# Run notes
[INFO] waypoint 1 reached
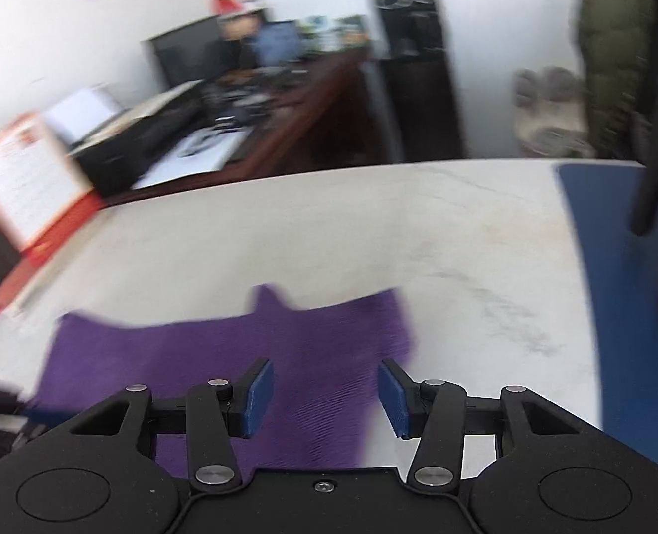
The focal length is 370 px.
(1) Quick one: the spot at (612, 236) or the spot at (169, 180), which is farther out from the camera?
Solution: spot at (169, 180)
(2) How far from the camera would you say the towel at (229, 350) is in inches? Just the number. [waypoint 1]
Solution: 10.6
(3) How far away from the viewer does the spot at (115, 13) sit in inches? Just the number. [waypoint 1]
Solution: 38.5
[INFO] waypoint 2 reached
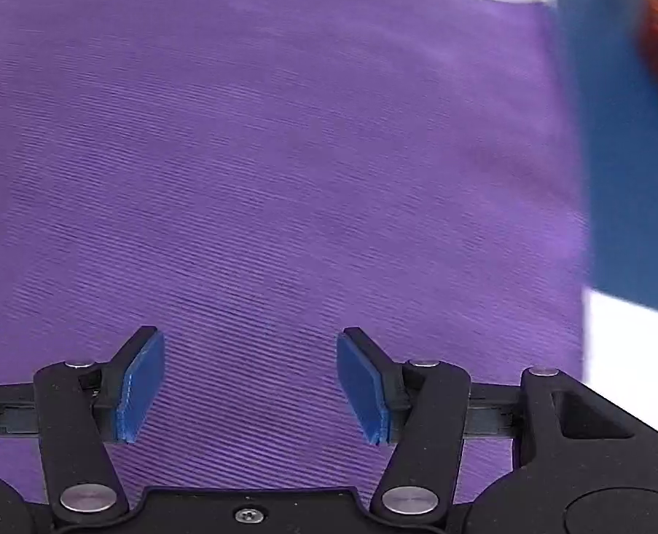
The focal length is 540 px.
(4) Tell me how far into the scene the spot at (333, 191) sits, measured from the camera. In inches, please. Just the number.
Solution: 7.8
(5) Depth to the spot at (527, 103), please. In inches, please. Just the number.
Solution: 9.1
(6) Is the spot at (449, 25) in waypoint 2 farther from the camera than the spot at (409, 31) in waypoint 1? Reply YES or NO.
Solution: NO
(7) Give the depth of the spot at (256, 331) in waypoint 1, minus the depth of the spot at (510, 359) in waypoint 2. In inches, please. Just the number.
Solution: 4.0
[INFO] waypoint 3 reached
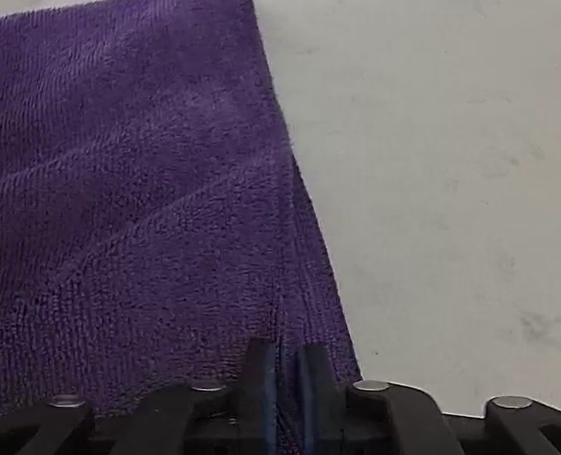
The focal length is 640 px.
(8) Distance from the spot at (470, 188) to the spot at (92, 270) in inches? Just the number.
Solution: 4.8
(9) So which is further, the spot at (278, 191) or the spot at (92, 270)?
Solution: spot at (278, 191)
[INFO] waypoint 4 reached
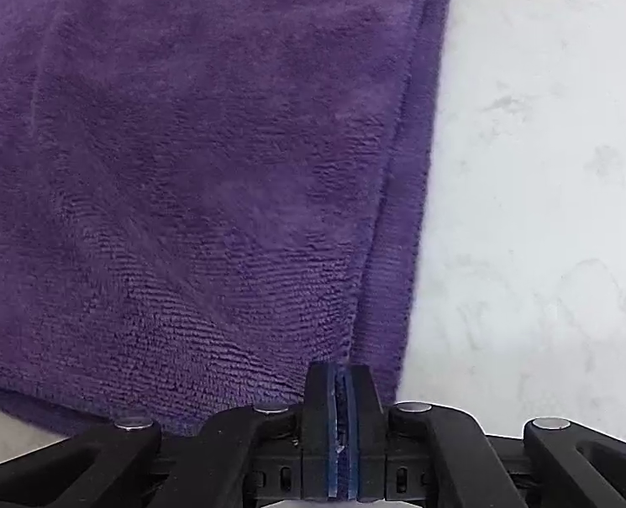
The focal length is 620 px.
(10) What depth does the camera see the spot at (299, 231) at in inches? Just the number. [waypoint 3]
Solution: 7.3
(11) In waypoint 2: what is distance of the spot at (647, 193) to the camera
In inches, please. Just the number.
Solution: 8.6
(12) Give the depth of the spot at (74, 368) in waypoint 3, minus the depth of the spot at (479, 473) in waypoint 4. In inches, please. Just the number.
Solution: 3.0
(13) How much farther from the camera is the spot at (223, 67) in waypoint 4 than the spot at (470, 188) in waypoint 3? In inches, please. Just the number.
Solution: 1.5
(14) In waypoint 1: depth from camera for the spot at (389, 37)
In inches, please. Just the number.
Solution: 56.4
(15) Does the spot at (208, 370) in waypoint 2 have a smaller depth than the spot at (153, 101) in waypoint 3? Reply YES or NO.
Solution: YES
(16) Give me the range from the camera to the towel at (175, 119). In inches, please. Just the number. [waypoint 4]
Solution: 9.5
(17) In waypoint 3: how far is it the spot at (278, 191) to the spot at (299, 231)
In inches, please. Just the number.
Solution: 0.6
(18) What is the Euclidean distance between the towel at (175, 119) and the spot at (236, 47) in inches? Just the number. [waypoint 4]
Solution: 1.6
